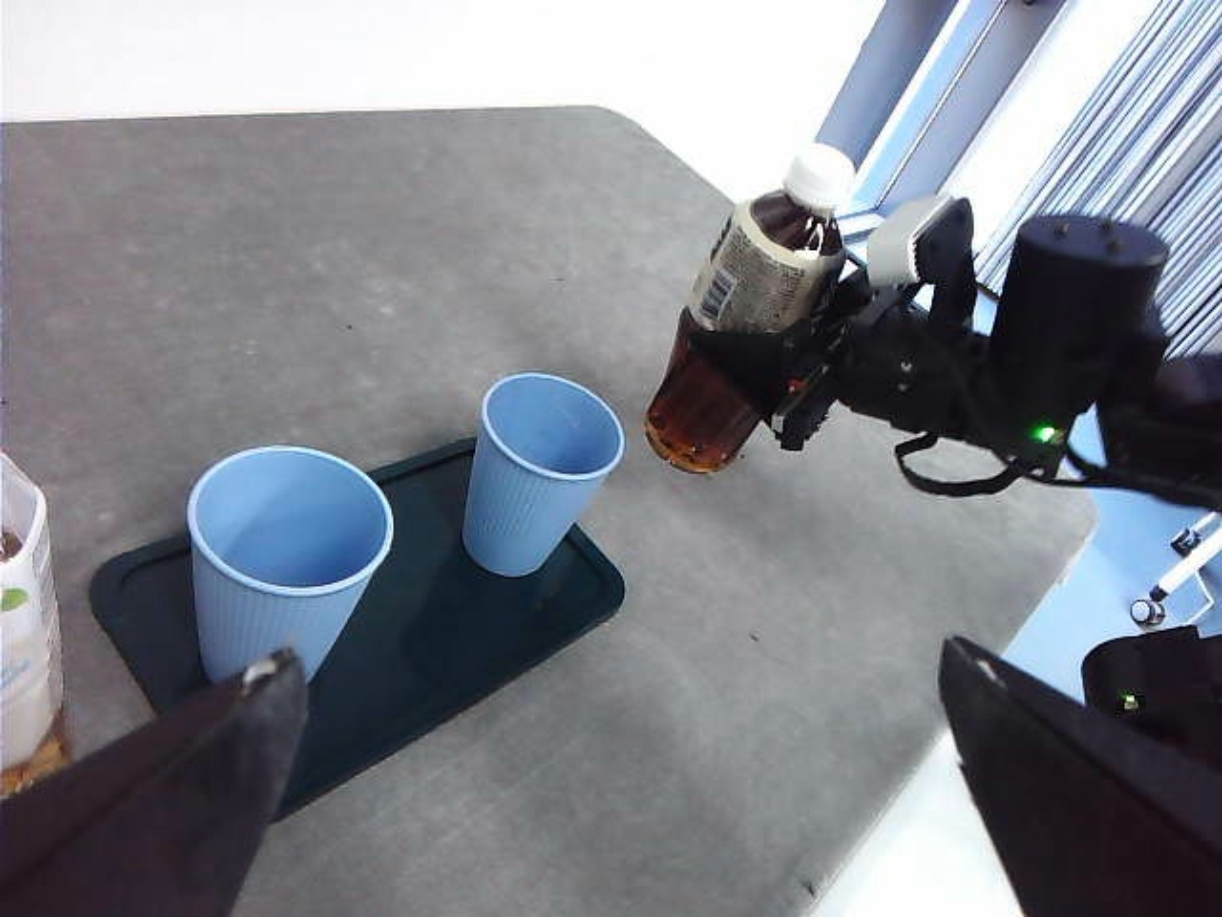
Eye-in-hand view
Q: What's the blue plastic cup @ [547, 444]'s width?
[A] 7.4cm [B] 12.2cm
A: [A] 7.4cm
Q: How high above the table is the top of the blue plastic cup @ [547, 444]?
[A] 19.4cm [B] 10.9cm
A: [B] 10.9cm
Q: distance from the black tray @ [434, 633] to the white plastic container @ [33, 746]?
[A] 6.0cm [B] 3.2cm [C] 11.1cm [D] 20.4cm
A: [D] 20.4cm
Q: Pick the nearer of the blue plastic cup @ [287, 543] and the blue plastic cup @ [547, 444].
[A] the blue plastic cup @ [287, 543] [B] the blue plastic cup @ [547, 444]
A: [A] the blue plastic cup @ [287, 543]
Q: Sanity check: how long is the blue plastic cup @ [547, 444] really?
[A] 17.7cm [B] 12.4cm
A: [B] 12.4cm
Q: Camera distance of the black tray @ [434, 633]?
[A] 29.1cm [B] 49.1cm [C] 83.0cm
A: [B] 49.1cm
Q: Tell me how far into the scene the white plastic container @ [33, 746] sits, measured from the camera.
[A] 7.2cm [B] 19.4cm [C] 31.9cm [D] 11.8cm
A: [C] 31.9cm
